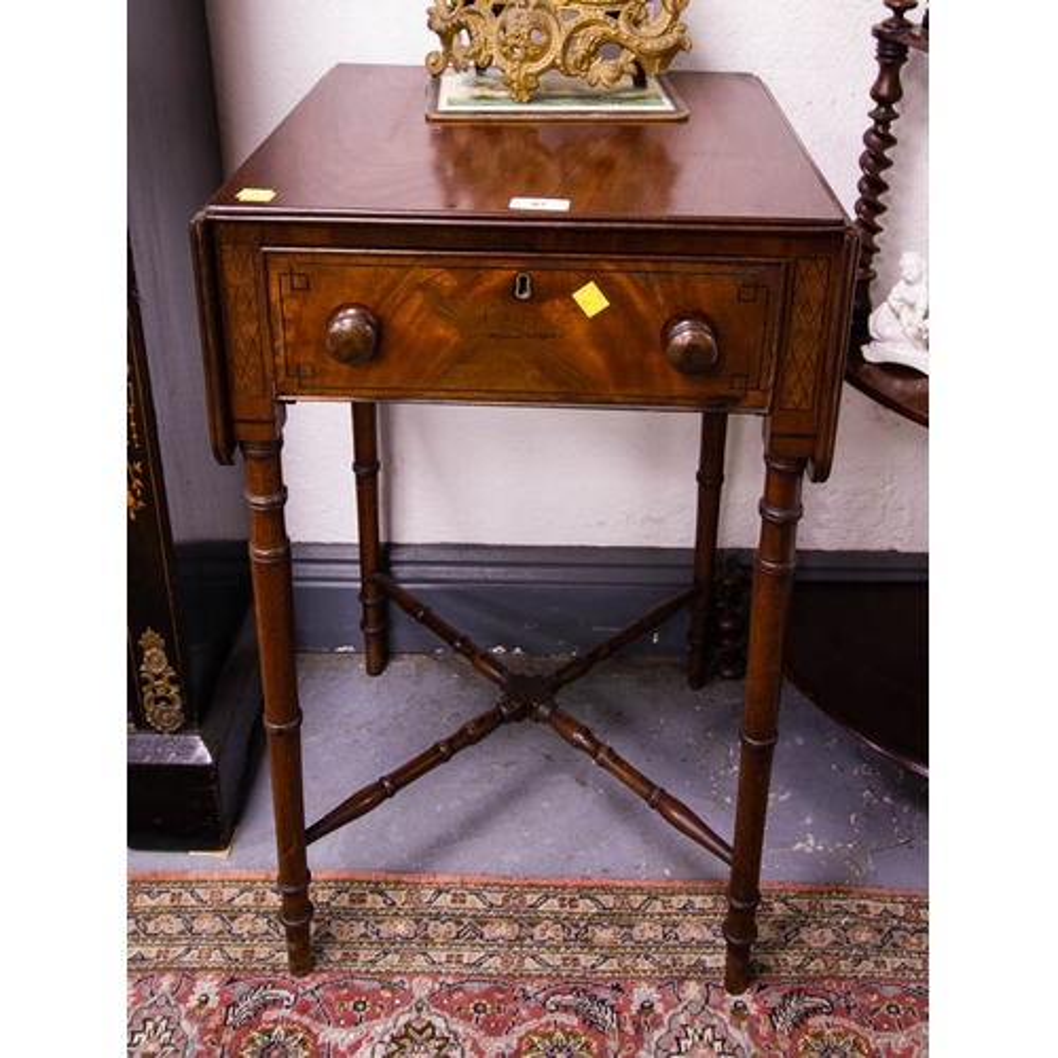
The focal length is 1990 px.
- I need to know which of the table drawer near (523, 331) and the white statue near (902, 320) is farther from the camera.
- The white statue
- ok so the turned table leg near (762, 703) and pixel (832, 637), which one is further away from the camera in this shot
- Pixel (832, 637)
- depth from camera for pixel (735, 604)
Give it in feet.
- 7.3 ft
